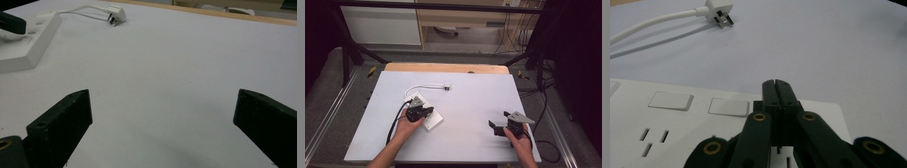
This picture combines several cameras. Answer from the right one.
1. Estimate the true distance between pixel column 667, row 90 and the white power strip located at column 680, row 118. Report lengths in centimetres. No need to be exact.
3 cm.
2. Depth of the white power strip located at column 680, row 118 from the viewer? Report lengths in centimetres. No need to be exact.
11 cm.
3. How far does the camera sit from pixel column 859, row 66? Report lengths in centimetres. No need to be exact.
20 cm.
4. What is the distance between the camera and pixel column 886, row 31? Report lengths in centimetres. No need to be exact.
27 cm.
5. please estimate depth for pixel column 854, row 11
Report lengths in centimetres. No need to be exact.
31 cm.
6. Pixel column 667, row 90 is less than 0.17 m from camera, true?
Yep.
